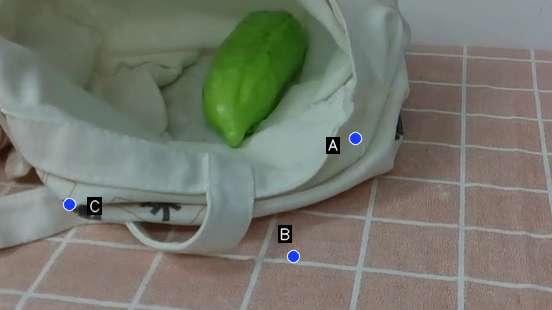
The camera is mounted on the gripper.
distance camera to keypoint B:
15 inches
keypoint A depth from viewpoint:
16 inches
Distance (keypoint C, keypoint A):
6 inches
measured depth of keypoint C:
15 inches
